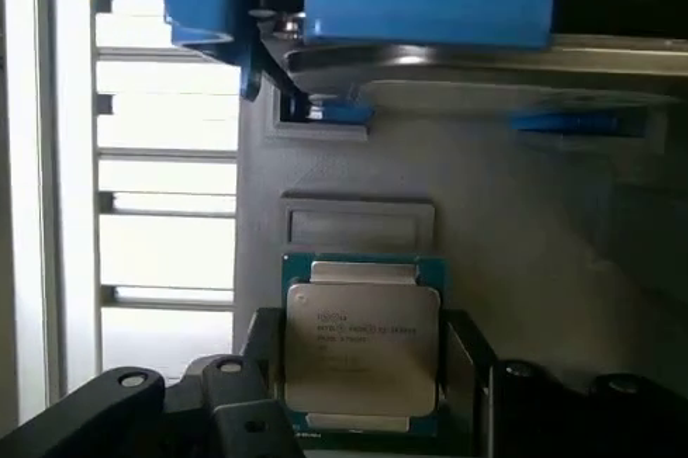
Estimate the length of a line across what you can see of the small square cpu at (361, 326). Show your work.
Actual size ~ 4.3 cm
Edge pixels: (359, 430), (364, 256)
Apparent size = sqrt((364 - 359)**2 + (430 - 256)**2) = 174 px
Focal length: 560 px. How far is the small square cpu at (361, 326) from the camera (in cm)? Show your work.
Depth = focal length * actual size / apparent size = 560 * 4.3 / 174 = 13.8 cm
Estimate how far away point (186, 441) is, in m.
0.10
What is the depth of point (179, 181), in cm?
22.4
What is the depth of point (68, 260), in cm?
23.0
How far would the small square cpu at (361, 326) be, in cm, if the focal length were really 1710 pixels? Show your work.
Depth = focal length * actual size / apparent size = 1710 * 4.3 / 174 = 42.3 cm
